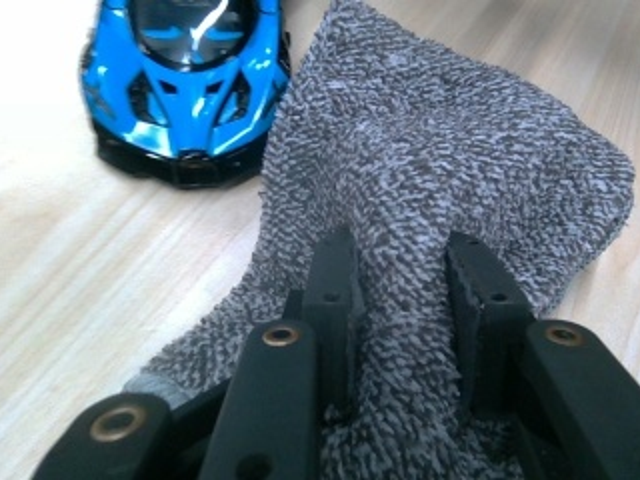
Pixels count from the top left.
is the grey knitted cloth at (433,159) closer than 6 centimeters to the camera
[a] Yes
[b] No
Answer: [b]
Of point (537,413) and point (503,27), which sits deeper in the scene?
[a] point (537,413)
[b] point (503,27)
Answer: [b]
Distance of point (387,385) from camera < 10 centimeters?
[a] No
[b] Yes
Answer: [b]
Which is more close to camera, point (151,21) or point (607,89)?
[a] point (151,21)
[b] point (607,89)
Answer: [a]
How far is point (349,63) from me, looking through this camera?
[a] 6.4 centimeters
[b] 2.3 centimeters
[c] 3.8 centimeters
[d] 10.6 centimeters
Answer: [d]
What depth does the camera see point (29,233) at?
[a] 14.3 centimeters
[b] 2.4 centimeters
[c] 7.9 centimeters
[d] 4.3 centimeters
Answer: [a]
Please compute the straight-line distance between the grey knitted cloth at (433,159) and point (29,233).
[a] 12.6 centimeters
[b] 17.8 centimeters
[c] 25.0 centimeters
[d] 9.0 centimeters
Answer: [a]
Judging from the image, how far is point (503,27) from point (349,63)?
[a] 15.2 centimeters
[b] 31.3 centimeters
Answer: [a]
